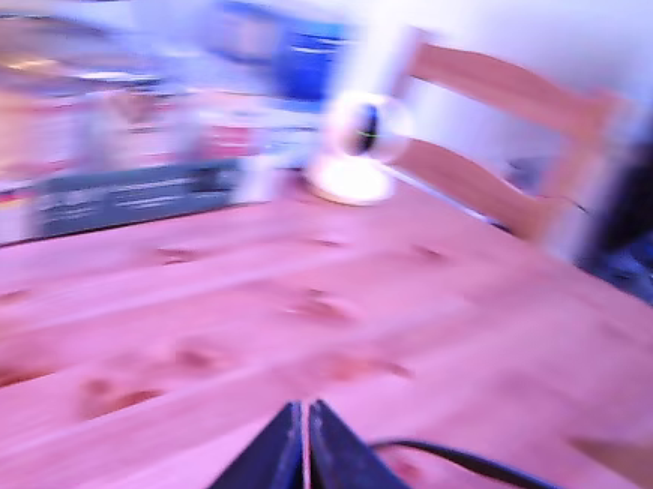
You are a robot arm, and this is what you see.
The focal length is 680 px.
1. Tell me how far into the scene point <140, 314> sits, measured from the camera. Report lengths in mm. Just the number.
478
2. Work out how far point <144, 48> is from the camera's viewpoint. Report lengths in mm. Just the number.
679
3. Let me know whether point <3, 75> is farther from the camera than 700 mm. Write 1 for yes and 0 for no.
0
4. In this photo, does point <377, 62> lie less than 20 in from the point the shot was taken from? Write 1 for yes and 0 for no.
0
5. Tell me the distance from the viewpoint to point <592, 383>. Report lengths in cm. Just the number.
54.0
